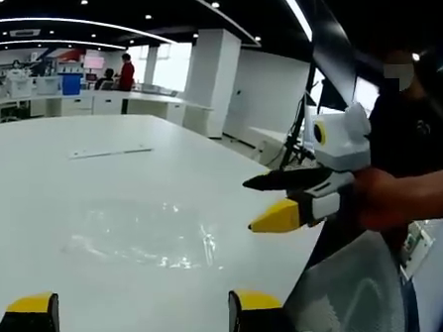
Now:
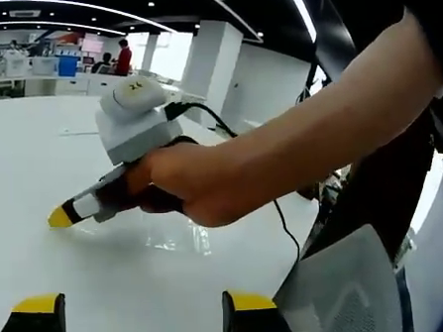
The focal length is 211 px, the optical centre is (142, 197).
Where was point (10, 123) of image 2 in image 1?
[19, 147]
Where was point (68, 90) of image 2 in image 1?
[74, 109]
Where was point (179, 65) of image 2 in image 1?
[181, 76]
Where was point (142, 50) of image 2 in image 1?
[143, 63]
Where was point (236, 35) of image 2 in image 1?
[234, 41]
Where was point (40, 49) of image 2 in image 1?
[42, 67]
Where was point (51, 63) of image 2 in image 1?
[54, 83]
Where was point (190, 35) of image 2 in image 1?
[189, 45]
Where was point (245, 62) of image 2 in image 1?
[245, 68]
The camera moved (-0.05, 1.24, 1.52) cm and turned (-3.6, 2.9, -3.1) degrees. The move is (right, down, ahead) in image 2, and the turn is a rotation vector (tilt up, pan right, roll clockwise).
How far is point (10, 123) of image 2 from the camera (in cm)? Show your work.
Same point in image 1: (19, 147)
Lens distortion: too large to triangulate
Depth ≈ 55.0 cm
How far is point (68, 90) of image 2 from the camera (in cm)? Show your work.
Same point in image 1: (74, 109)
Lens distortion: too large to triangulate
Depth ≈ 228.5 cm
